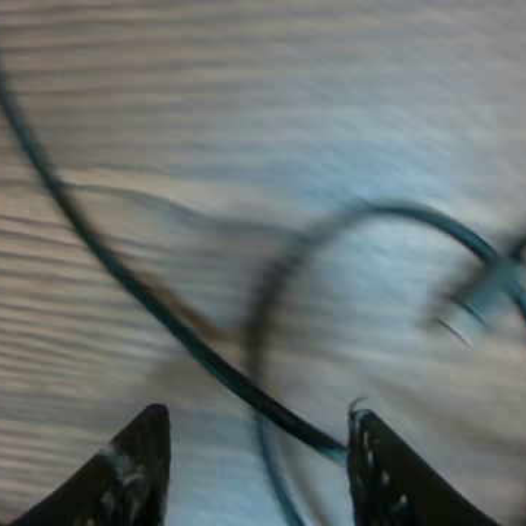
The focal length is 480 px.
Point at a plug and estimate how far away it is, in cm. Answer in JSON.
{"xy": [482, 300], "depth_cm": 14.7}
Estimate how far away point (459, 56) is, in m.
0.149
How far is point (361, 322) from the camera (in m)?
0.148
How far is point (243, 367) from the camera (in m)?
0.148
